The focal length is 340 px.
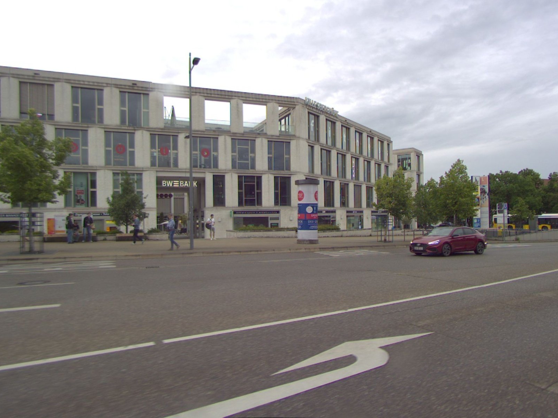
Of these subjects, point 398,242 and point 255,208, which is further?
point 255,208

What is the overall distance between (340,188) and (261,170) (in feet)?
70.4

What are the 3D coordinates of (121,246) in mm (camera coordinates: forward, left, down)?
(17618, 8174, 1879)

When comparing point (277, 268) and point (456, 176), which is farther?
point (456, 176)

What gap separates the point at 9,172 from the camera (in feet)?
49.6

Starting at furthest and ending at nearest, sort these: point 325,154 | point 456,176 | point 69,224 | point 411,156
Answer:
point 411,156
point 325,154
point 456,176
point 69,224

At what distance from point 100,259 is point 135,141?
76.0 feet

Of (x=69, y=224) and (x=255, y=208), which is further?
(x=255, y=208)

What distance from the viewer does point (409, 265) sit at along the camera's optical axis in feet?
38.5

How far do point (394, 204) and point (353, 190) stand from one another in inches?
1076

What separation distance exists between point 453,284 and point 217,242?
47.5 feet

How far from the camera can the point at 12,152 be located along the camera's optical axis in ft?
46.6

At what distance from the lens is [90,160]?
3302 cm

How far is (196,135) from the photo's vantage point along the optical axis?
3679 cm

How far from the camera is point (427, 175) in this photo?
30.1 metres

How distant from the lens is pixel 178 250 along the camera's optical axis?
55.0ft

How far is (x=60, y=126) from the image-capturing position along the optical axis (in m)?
32.4

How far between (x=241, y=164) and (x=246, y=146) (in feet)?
6.81

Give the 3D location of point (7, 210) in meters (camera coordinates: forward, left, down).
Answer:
(30.65, 24.58, 0.10)

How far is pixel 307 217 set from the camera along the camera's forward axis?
22731 millimetres

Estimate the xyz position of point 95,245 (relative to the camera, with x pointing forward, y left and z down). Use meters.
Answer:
(17.68, 9.58, 1.84)

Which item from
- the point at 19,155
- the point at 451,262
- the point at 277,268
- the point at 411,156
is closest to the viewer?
the point at 277,268

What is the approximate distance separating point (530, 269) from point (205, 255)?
40.2ft
